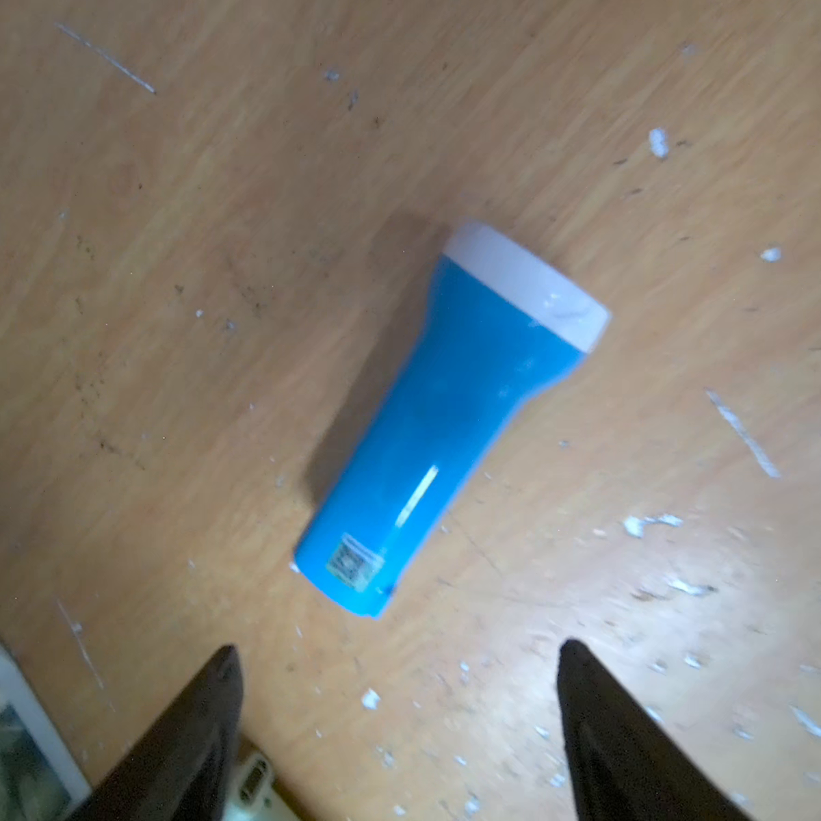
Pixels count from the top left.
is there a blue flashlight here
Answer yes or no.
Yes.
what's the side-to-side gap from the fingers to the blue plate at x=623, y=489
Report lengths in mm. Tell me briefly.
I can't answer that: there isn't a blue plate in the photo.
